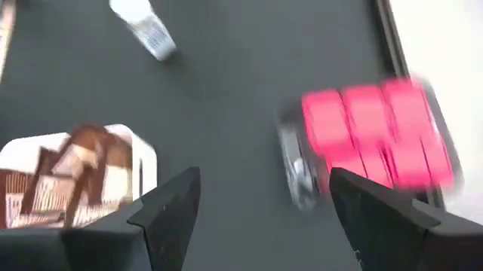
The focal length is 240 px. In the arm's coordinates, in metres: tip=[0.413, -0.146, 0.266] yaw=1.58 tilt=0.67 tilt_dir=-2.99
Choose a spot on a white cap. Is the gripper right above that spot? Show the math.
White cap: pixel (133, 10)
Where the gripper would land: (269, 201)
Gap right in the image ≈ -0.184 m
Gap up in the image ≈ 0.259 m
Image right, in the arm's axes = (cos(yaw), sin(yaw)) = (cos(1.58), sin(1.58)) = (-0.009, 1.000)
Image up, in the arm's axes = (-sin(yaw), cos(yaw)) = (-1.000, -0.009)
Move = gap right * image right + gap up * image up = -0.184 * (-0.009, 1.000) + 0.259 * (-1.000, -0.009) = (-0.257, -0.186) m
Target = tip + move = (0.413, -0.146) + (-0.257, -0.186) = (0.156, -0.332) m
Distance to move = sqrt((-0.257)^2 + (-0.186)^2) = 0.317 m
Lined up (within 0.02 m)? 0.317 >= 0.02, so no
